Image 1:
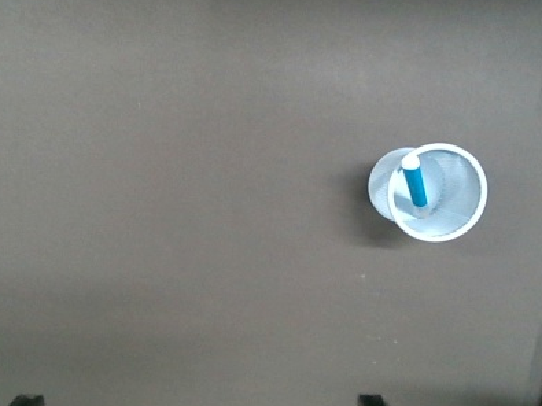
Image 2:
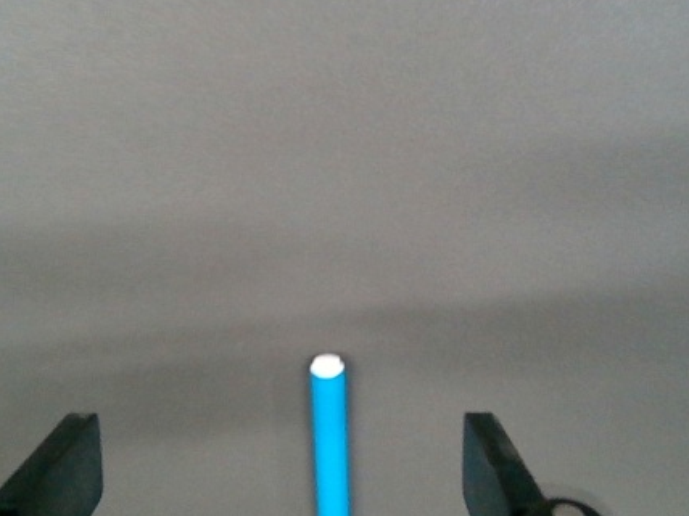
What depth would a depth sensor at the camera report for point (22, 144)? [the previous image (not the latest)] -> Somewhere near 57 cm.
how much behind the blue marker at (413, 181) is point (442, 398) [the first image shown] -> by 11 cm
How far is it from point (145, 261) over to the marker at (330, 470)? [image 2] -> Straight line: 13 cm.
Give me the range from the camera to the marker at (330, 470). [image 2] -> The depth is 30 cm.
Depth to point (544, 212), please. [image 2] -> 28 cm from the camera.
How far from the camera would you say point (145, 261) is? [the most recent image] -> Somewhere near 28 cm.
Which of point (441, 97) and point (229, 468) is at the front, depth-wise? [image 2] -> Point (441, 97), it seems.
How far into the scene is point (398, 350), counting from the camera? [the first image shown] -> 62 cm or so.
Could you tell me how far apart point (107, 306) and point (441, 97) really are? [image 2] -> My estimate is 18 cm.
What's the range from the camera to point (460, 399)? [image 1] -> Point (460, 399) sits about 62 cm away.
